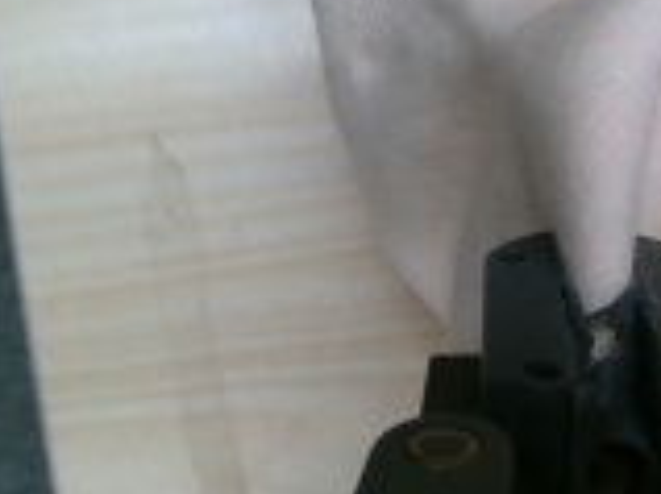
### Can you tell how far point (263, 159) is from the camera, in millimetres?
185 millimetres

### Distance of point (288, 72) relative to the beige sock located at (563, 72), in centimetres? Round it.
9 centimetres

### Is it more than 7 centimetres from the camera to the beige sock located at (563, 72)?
yes

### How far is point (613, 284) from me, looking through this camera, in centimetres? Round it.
10 centimetres

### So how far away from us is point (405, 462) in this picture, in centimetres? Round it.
7 centimetres

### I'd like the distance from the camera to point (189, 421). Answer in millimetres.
186 millimetres

